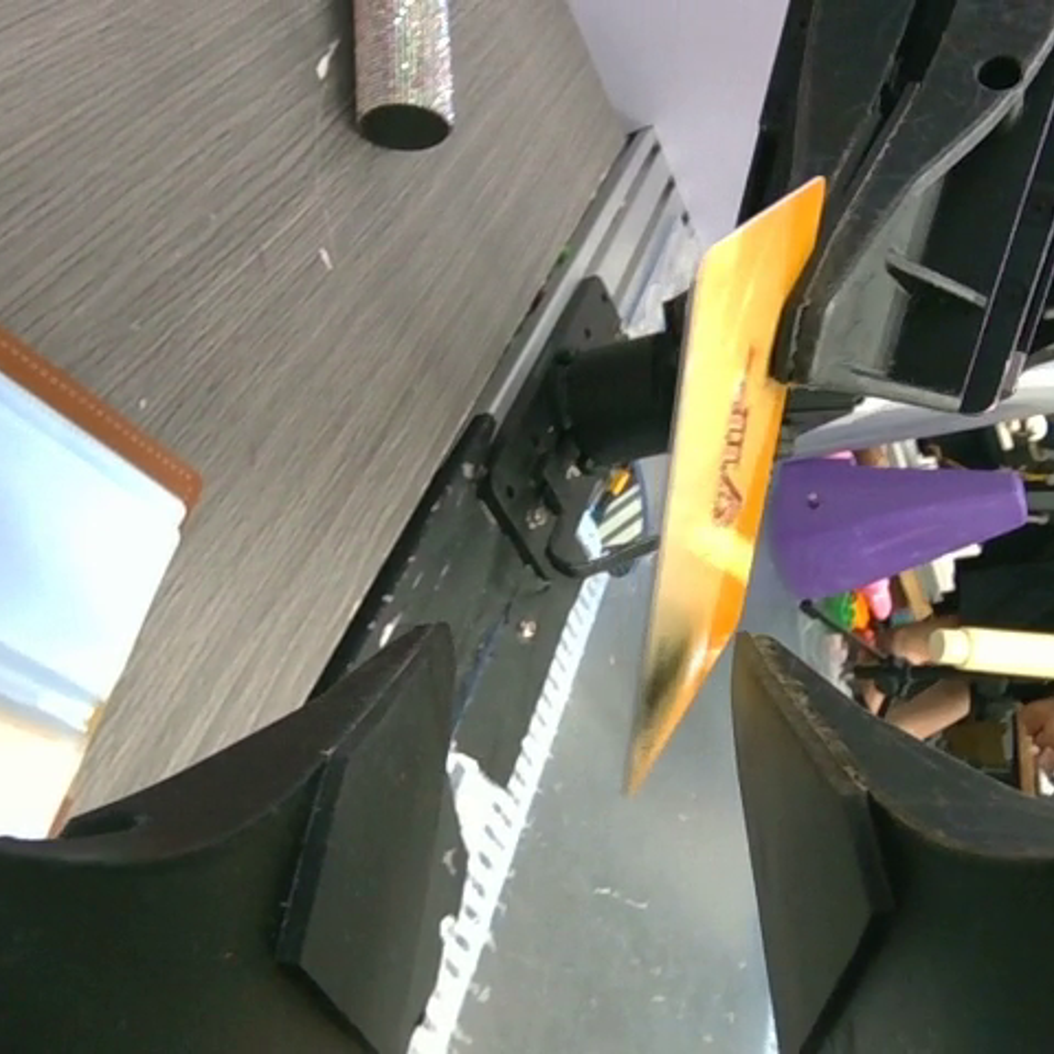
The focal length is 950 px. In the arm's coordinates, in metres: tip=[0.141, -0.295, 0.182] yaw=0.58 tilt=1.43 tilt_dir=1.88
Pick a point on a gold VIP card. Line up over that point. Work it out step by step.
Gold VIP card: pixel (732, 400)
Spot straight below the gripper: (586, 646)
Offset right in the image ≈ -0.010 m (measured parallel to the ground, though from here the point appears right of the landing spot)
Offset up in the image ≈ 0.030 m
Image right, in the arm's axes = (cos(yaw), sin(yaw)) = (cos(0.58), sin(0.58)) = (0.836, 0.548)
Image up, in the arm's axes = (-sin(yaw), cos(yaw)) = (-0.548, 0.836)
Move = offset right · image right + offset up · image up = -0.010 · (0.836, 0.548) + 0.030 · (-0.548, 0.836) = (-0.025, 0.020) m
Target = tip + move = (0.141, -0.295) + (-0.025, 0.020) = (0.116, -0.275) m
Length of the move = √((-0.025)² + 0.020²) = 0.032 m
Lined up to begin with (within 0.02 m)? 0.032 ≥ 0.02, so no
